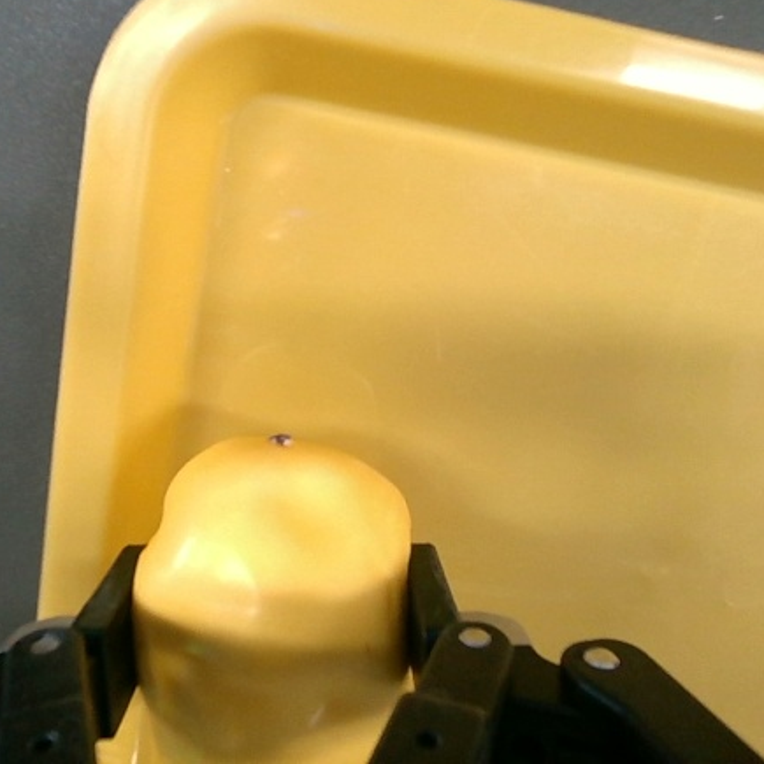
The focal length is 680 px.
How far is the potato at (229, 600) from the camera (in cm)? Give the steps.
Actual size: about 5.2 cm
Edge pixels: (134, 600), (404, 600)
Size in pixels = 404 - 134 = 270 px
Distance from the camera = focal length * actual size / size in pixels = 680 * 5.2 / 270 = 13.1 cm
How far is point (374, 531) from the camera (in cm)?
13.5
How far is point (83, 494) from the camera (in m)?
0.16
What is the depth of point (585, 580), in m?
0.20
